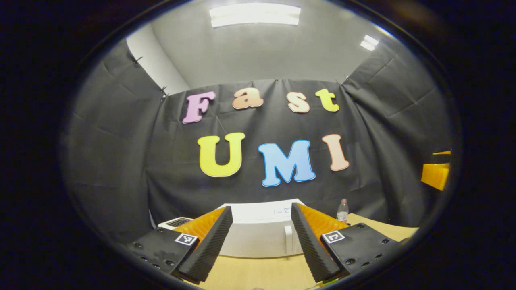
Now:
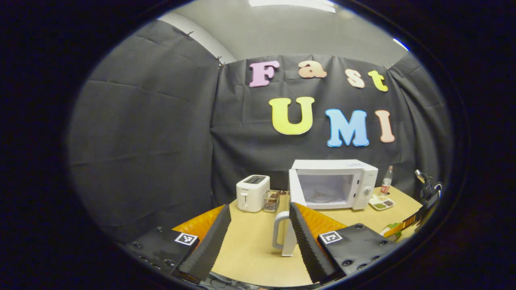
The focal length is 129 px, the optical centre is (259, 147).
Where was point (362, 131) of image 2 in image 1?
[306, 164]
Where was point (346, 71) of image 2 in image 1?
[289, 94]
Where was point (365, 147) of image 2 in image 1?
[311, 181]
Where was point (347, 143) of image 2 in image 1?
[287, 180]
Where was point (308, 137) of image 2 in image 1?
[240, 178]
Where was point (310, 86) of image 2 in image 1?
[243, 119]
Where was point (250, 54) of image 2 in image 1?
[205, 84]
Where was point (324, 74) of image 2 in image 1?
[260, 102]
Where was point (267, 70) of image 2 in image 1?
[202, 103]
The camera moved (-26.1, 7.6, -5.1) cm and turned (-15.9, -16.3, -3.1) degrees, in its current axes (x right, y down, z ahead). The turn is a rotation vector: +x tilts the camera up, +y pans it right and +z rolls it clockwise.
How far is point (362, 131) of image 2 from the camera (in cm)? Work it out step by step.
In image 1: (306, 164)
Lens distortion: too large to triangulate
Depth by eye ~ 75.8 cm
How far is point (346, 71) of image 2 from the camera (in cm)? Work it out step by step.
In image 1: (289, 94)
Lens distortion: too large to triangulate
Depth by eye ~ 75.8 cm
